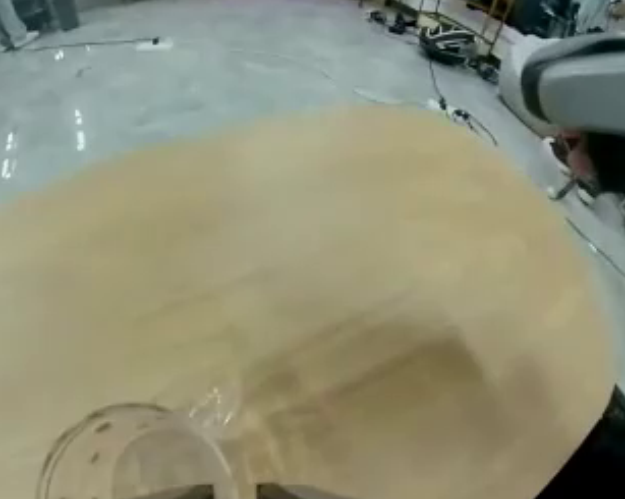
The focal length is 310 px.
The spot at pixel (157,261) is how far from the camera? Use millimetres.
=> It's roughly 237 millimetres from the lens.
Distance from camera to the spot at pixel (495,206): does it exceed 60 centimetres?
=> nope
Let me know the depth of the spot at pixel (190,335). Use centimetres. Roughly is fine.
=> Estimated at 20 centimetres.
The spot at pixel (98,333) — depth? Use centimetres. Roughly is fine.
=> Close to 19 centimetres.
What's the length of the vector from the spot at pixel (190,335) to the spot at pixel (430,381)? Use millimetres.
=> Close to 188 millimetres.
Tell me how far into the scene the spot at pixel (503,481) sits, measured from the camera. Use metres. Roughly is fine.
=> Roughly 0.19 metres.
